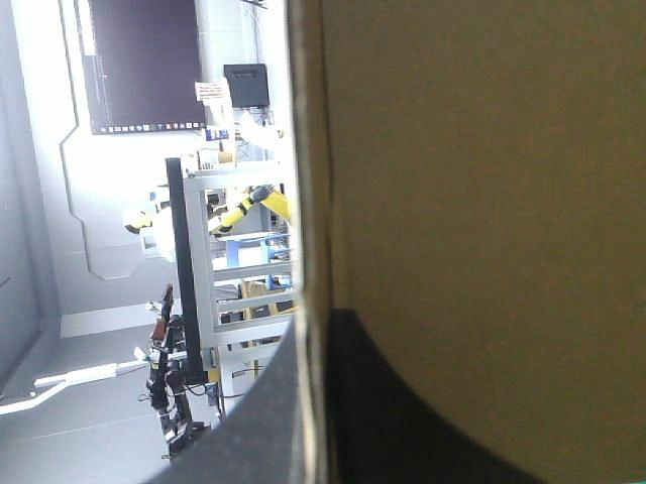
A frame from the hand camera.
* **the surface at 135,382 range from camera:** 469 centimeters
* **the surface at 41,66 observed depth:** 518 centimeters
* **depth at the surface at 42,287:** 568 centimeters
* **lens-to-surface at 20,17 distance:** 502 centimeters
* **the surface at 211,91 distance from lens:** 364 centimeters
